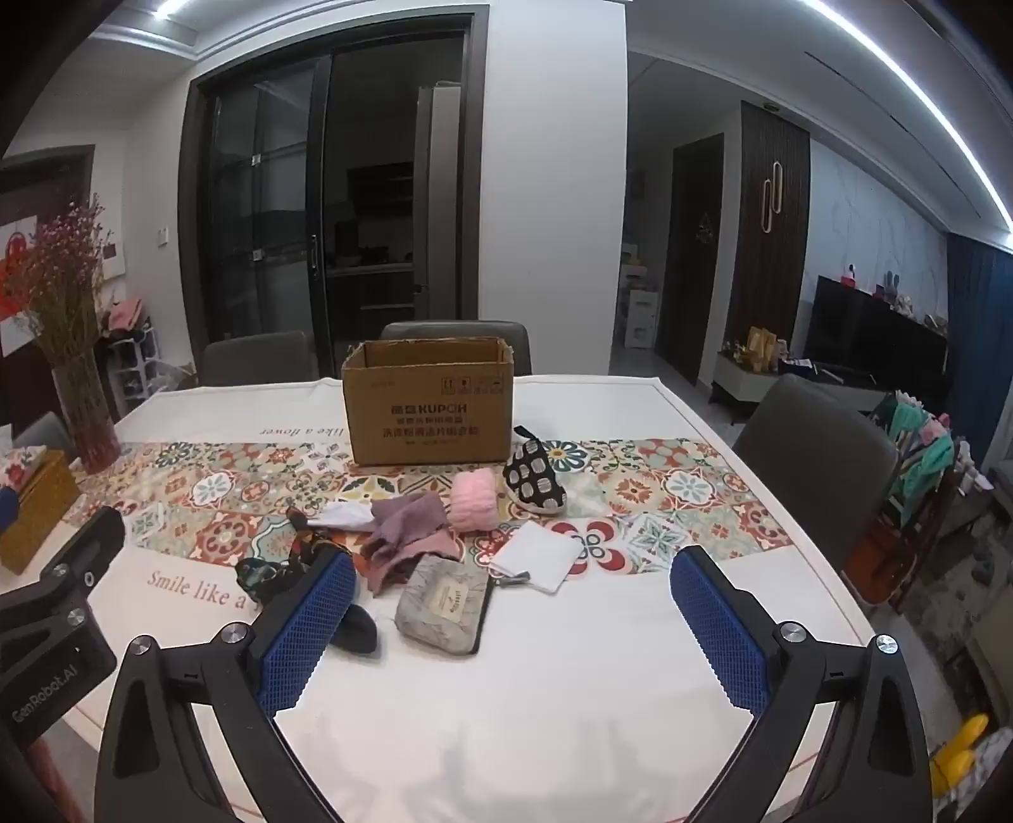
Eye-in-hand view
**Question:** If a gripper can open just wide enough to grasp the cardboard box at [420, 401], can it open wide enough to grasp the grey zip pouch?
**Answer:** Yes.

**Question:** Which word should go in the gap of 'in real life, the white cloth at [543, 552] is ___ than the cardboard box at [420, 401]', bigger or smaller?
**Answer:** Smaller.

